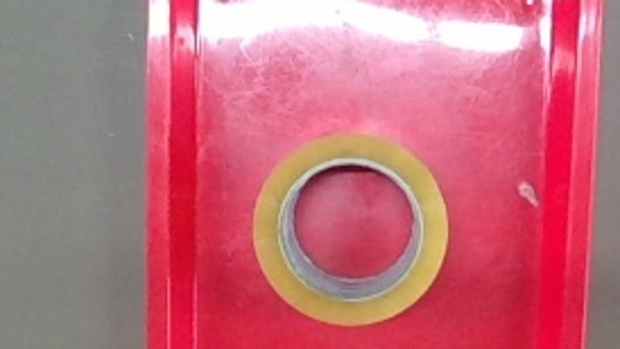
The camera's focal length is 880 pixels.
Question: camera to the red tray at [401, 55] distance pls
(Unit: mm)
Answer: 539 millimetres

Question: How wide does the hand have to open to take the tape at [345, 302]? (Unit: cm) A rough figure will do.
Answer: 11 centimetres

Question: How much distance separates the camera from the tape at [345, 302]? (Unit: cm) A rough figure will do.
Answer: 50 centimetres

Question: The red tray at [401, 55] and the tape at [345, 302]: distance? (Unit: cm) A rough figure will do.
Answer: 16 centimetres

